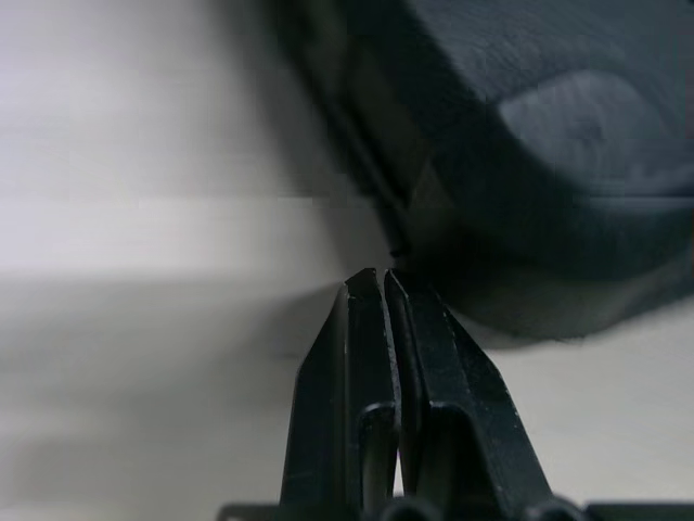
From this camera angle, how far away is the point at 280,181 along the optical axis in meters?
0.11

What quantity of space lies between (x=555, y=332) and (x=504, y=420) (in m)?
0.04

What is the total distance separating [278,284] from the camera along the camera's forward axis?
10.5 centimetres

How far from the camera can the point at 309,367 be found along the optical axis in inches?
2.59

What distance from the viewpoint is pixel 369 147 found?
10.0cm

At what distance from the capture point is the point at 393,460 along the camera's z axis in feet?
0.20

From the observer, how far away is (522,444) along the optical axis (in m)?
0.06

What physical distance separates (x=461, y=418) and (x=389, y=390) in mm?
10

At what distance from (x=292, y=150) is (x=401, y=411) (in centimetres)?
7.8

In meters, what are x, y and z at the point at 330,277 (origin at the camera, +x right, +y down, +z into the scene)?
(-0.004, 0.004, 0.106)

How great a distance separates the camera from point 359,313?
74mm

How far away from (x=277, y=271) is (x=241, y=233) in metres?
0.01

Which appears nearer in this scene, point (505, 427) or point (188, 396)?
point (505, 427)

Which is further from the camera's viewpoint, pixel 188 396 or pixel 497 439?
pixel 188 396

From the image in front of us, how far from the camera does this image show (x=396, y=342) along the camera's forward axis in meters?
0.07

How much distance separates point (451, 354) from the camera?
67 mm

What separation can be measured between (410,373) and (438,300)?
0.02 meters

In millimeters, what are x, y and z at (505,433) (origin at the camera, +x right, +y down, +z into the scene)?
(22, 23, 57)

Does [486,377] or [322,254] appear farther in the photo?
[322,254]

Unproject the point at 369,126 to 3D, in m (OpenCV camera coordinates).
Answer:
(0.005, -0.031, 0.096)

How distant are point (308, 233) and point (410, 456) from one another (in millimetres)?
61
